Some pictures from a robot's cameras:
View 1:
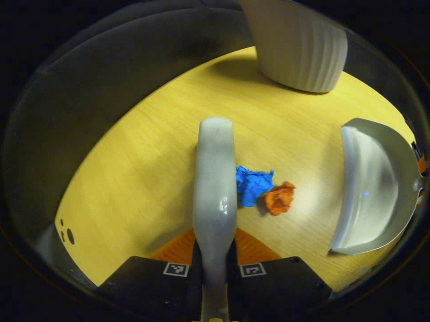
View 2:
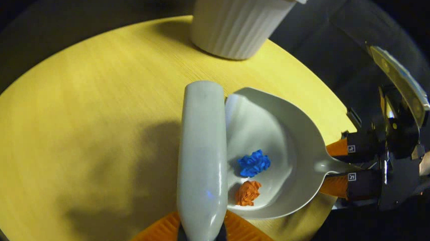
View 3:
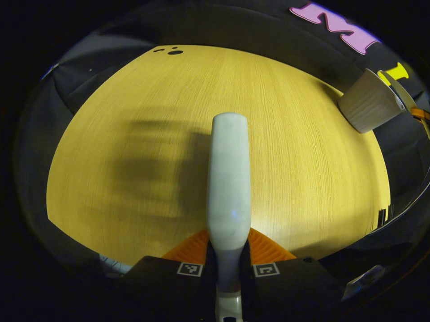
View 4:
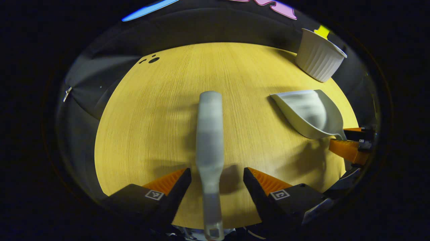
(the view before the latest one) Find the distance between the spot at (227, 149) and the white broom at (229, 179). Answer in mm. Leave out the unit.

31

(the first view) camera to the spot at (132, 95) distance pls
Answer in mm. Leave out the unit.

237

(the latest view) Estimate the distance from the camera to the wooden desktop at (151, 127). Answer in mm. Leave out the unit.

204

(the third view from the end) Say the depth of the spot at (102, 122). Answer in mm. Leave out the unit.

186

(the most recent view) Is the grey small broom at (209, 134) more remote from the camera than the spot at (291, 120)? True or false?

False.

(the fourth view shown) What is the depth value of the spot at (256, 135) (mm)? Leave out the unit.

190

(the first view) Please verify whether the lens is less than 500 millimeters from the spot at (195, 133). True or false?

True.

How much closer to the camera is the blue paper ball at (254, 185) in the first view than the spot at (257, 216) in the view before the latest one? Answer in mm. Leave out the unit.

65

